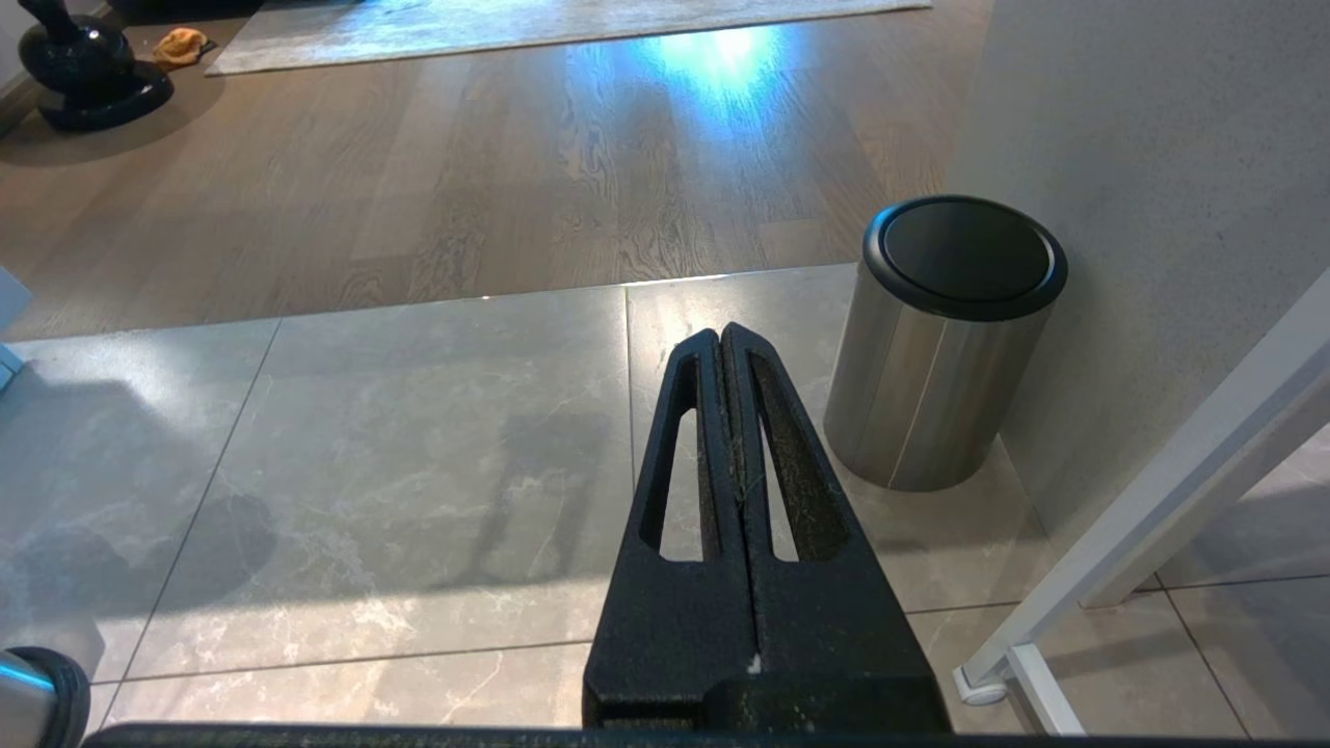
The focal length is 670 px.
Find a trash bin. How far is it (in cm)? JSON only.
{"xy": [962, 268], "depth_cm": 67.7}
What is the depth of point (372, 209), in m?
1.315
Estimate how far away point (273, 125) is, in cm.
156.5
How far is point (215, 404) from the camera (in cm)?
100.9
